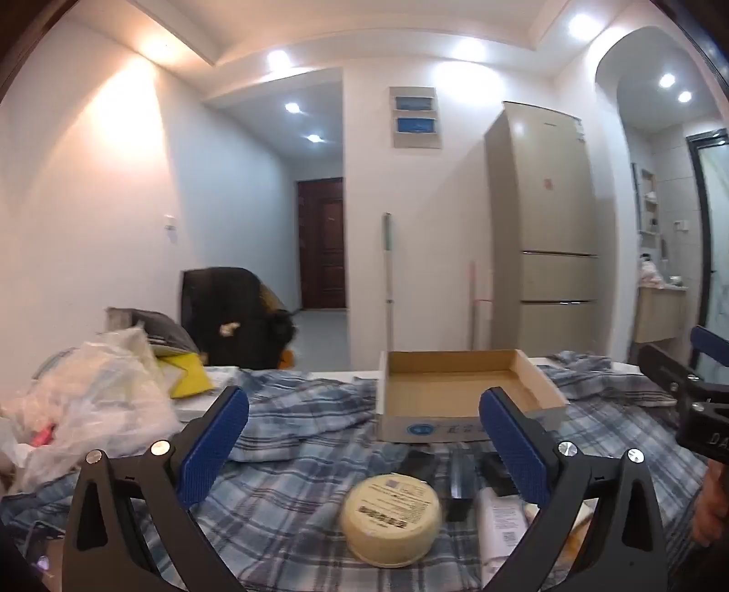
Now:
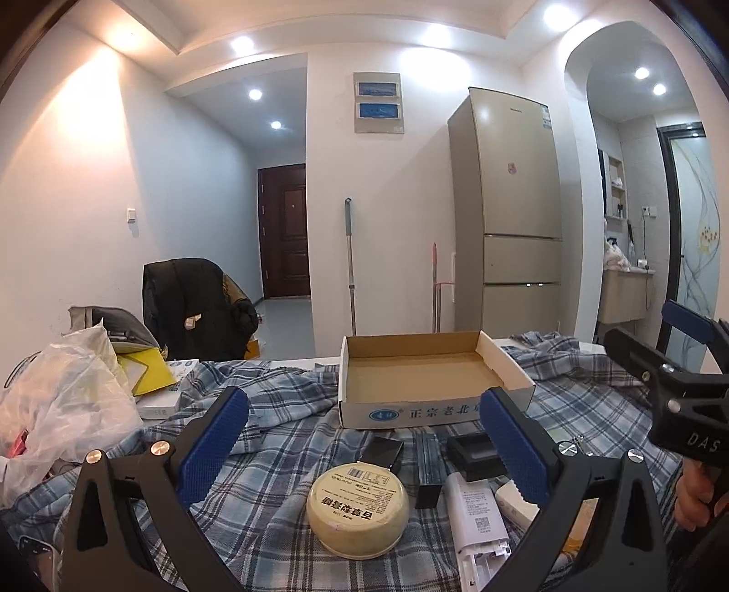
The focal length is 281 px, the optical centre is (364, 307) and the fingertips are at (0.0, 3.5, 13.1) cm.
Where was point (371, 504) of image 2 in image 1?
[406, 514]
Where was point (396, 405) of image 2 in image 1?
[433, 420]
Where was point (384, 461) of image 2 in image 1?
[420, 474]
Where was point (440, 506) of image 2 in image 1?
[469, 520]
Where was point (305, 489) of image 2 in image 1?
[340, 497]
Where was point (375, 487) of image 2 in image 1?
[411, 497]
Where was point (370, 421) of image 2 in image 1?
[407, 435]
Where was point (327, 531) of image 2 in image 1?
[361, 538]
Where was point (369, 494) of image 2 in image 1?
[404, 505]
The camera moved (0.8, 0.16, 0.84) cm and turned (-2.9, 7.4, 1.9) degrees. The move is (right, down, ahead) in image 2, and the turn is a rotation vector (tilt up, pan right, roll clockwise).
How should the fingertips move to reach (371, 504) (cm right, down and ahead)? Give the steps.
In image 1: (406, 514)
Lens distortion: too large to triangulate
Depth by eye ≈ 15.0 cm
Right of the camera ≈ 0.5 cm
Down from the camera ≈ 12.8 cm
Offset = (right, down, depth) - fingertips = (0.5, 12.8, 15.0) - (0.0, 3.5, 13.1) = (0.5, 9.3, 1.9) cm
Between the fingers? no
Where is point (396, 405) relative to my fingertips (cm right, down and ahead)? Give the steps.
In image 1: (433, 420)
Lens distortion: small
Corrected for the turn = (433, 420) rotated by (2.9, -7.4, -1.9) degrees = (398, 400)
Parallax in y = 400 - 405 = -5 px, too small to triangulate
Depth by eye ≈ 28.3 cm
Right of the camera ≈ 3.4 cm
Down from the camera ≈ 10.4 cm
Offset = (right, down, depth) - fingertips = (3.4, 10.4, 28.3) - (0.0, 3.5, 13.1) = (3.4, 6.9, 15.2) cm
Between the fingers? no
